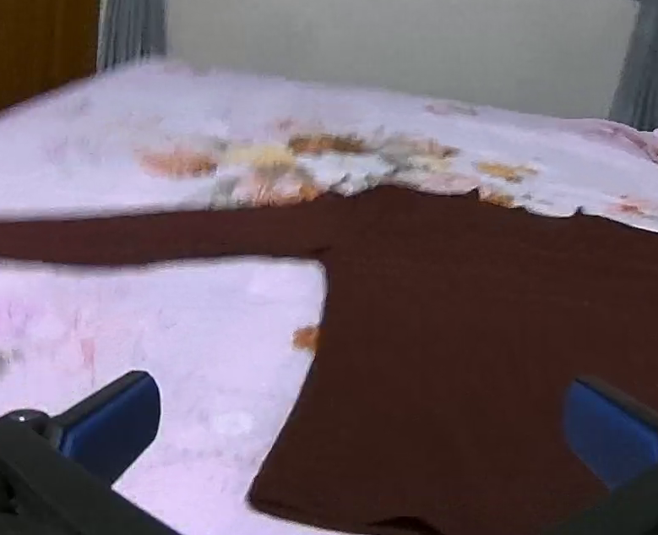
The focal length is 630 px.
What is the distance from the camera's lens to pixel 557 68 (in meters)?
2.00

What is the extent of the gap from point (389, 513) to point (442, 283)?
0.27m

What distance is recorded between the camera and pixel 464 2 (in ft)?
6.40

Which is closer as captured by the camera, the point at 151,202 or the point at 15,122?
the point at 151,202

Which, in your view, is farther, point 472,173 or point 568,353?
point 472,173

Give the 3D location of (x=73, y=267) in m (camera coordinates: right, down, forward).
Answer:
(-0.207, 0.002, 0.479)

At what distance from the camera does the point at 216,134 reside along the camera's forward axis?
892 mm

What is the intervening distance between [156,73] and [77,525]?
1.33m

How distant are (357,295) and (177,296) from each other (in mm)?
136

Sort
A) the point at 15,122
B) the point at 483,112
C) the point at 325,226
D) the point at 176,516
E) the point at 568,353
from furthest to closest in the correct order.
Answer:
the point at 483,112
the point at 15,122
the point at 325,226
the point at 568,353
the point at 176,516

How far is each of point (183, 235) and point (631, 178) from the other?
739 millimetres

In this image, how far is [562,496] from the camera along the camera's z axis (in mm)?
299

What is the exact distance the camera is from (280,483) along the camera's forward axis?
0.28 meters

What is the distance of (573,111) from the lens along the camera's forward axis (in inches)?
80.63

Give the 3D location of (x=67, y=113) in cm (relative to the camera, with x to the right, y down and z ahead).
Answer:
(-41.2, -23.5, 90.6)

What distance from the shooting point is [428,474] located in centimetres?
30.5

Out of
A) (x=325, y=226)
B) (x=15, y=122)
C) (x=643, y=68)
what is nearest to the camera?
(x=325, y=226)

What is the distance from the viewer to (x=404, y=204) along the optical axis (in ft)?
2.22

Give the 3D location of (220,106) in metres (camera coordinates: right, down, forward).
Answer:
(-0.195, -0.285, 1.085)

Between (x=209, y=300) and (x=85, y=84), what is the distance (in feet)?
2.67

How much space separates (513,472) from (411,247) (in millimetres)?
289

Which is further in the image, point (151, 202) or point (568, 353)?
point (151, 202)

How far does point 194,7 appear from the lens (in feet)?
6.60
